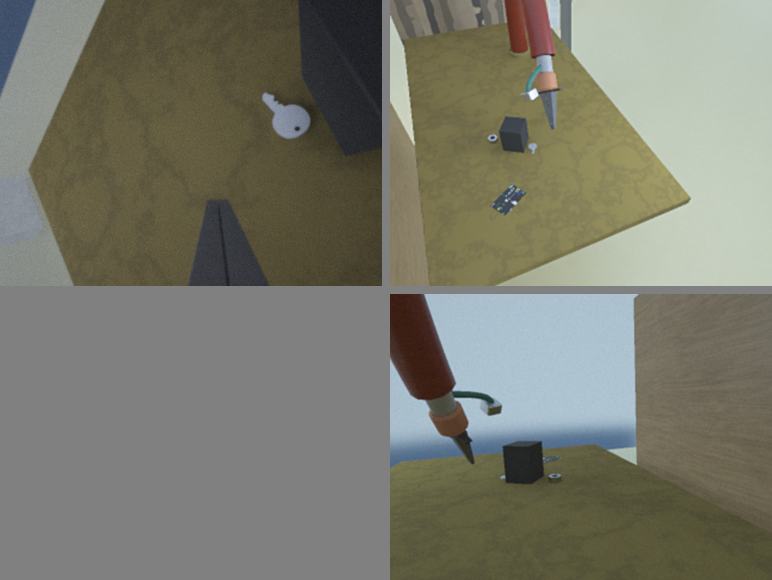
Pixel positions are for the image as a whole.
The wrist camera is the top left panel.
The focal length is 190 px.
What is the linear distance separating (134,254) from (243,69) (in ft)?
0.763

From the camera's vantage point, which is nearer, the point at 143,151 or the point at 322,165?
the point at 322,165

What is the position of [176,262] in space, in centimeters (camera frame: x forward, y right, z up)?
(18.6, -1.4, -11.9)

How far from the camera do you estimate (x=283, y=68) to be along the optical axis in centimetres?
15.1

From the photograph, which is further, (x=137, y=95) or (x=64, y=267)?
(x=64, y=267)

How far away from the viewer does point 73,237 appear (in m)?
0.287

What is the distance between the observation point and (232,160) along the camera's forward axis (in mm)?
166

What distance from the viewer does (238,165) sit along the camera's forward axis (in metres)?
0.162

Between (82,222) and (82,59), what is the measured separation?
0.868 ft

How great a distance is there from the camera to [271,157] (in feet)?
0.486

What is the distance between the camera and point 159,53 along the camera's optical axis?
231 millimetres

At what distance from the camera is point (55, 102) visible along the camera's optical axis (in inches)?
94.54

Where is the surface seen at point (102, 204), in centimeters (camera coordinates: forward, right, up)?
(25.8, -11.8, -8.3)

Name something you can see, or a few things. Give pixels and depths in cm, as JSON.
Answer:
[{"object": "box", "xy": [379, 68], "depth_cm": 5.5}, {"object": "key", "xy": [287, 117], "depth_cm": 14.1}]

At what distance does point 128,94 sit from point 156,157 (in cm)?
10.0

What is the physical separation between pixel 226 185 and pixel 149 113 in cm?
12.6

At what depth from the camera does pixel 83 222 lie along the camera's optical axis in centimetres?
27.8

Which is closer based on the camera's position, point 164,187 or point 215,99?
point 215,99
